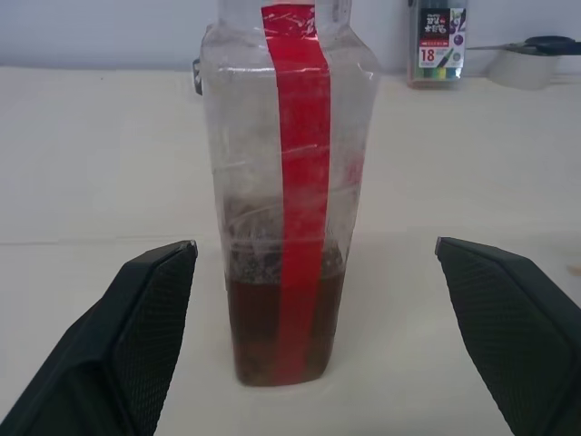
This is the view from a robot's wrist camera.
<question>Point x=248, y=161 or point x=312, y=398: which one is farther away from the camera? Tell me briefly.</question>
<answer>Point x=312, y=398.</answer>
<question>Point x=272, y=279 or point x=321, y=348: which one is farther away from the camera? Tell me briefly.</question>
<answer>Point x=321, y=348.</answer>
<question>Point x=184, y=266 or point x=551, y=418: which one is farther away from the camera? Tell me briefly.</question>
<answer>Point x=184, y=266.</answer>
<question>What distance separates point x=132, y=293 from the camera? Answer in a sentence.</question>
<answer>Point x=132, y=293 sits about 6.8 cm away.</answer>
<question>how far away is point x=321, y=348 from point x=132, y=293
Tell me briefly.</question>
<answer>Looks like 9.5 cm.</answer>
